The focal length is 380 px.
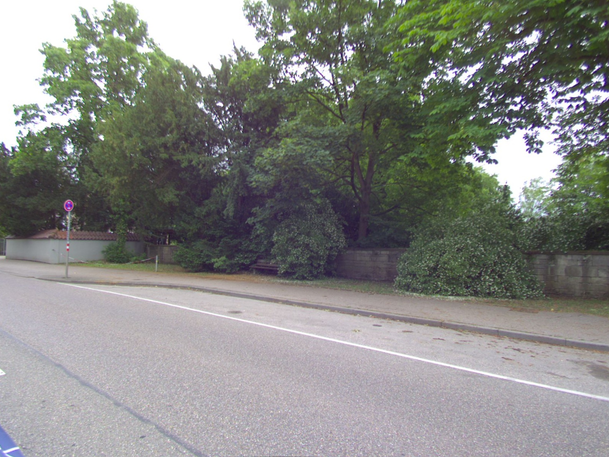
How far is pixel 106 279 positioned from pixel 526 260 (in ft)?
47.6

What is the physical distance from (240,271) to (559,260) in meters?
12.3

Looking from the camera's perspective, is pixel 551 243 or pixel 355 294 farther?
pixel 551 243

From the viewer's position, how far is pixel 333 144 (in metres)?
11.6

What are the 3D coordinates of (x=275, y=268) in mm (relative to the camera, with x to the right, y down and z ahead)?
(-1358, 1785, 17397)

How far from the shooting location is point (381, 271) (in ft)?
50.7

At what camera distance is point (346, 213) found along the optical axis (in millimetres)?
17496

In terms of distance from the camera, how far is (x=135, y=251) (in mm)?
26131

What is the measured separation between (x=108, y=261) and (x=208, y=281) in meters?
12.5

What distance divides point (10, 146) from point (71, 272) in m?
11.9

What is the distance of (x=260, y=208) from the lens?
16682 millimetres

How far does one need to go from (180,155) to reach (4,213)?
17.0 m

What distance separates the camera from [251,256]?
17336mm

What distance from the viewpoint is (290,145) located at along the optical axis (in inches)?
424

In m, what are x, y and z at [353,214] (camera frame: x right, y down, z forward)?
(2.21, -0.63, 17.32)

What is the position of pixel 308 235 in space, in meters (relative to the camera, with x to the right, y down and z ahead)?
(0.14, 0.27, 14.75)

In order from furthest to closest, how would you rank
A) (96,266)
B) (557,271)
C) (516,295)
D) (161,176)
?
1. (96,266)
2. (161,176)
3. (557,271)
4. (516,295)

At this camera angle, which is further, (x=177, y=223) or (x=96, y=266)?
(x=96, y=266)

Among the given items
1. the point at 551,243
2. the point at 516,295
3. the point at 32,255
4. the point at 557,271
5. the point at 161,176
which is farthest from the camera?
the point at 32,255

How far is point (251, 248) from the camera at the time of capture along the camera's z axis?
1730cm

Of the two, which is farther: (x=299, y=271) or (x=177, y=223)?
(x=177, y=223)

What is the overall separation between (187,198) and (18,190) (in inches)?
528

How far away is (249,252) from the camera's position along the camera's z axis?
57.2 ft
